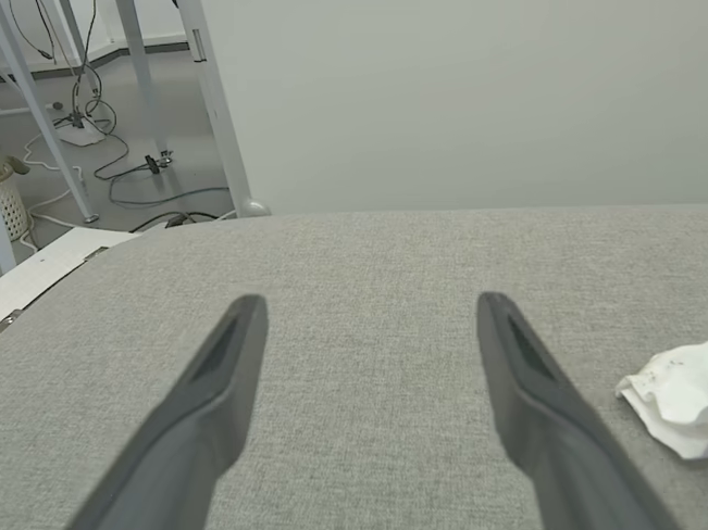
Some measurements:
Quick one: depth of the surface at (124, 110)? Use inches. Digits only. 81.3
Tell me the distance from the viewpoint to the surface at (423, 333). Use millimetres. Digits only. 257
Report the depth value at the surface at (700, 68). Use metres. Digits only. 0.486
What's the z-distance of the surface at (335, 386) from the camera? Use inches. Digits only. 9.3
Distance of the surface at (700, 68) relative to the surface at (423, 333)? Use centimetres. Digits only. 42.3
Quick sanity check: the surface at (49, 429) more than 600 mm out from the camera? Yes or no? No
